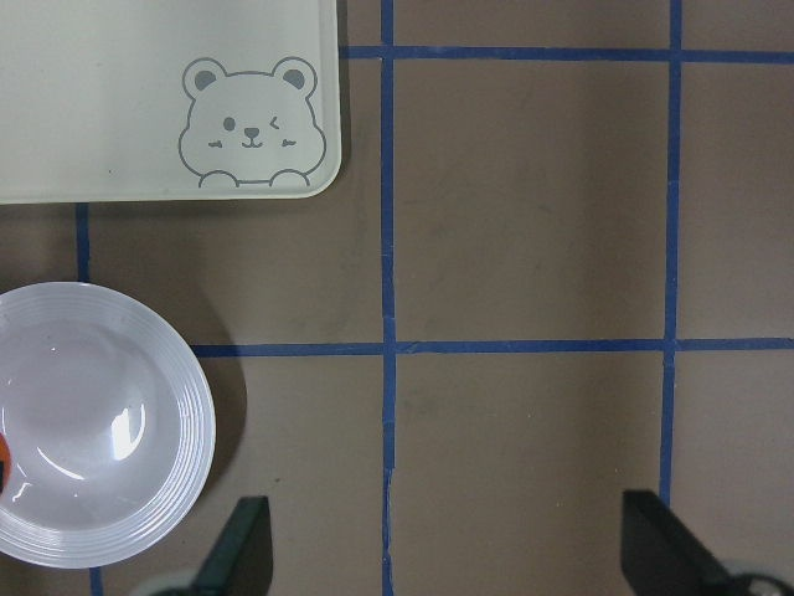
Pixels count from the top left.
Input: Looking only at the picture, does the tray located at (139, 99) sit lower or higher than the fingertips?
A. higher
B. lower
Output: A. higher
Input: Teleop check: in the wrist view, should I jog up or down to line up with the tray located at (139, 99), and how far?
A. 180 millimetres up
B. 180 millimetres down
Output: A. 180 millimetres up
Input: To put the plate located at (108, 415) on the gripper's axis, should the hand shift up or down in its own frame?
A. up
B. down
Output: B. down
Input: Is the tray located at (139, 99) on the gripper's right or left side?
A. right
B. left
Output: B. left
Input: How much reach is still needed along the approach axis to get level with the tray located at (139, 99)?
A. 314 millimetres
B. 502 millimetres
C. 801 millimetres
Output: A. 314 millimetres
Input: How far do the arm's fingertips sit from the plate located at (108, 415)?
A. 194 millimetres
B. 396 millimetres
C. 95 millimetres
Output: B. 396 millimetres
